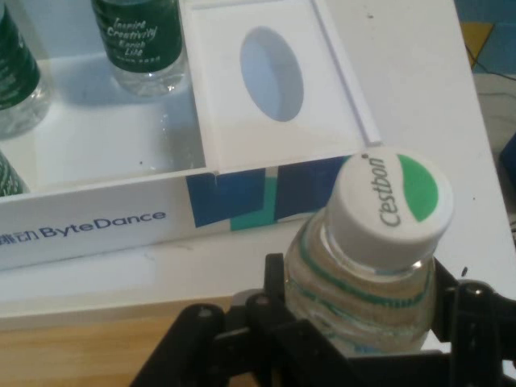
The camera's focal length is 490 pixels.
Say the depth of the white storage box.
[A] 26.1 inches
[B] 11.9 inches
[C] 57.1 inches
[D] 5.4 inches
B
